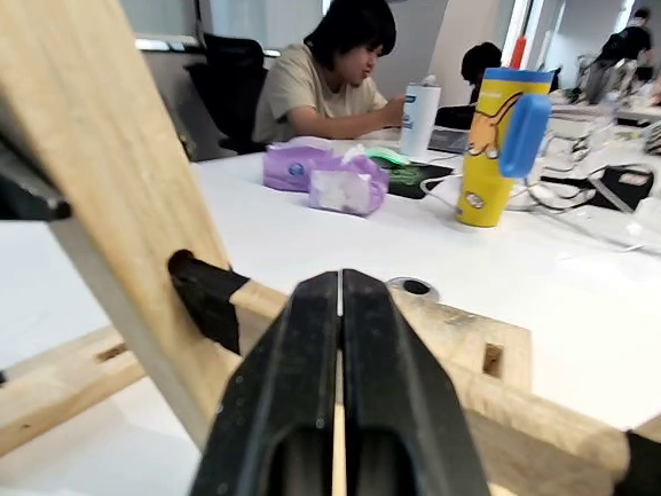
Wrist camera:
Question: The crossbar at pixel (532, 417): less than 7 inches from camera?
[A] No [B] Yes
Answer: B

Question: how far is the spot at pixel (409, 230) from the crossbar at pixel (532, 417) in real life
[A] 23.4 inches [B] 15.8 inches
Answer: B

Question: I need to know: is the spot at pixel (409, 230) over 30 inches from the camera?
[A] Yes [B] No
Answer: B

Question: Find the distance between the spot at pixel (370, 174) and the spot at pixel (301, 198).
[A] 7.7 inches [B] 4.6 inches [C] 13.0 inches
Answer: B

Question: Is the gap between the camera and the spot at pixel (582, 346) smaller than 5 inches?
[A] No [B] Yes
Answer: A

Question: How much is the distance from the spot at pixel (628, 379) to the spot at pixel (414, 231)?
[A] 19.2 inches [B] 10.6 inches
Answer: B

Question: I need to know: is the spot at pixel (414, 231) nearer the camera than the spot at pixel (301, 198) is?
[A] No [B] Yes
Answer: B

